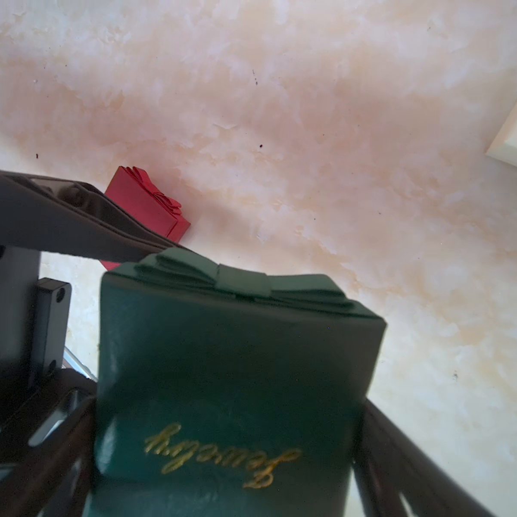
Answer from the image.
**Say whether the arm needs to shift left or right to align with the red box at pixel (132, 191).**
left

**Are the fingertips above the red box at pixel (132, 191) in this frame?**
no

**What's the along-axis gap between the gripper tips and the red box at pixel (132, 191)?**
7.9 inches

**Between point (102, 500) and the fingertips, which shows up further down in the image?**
point (102, 500)

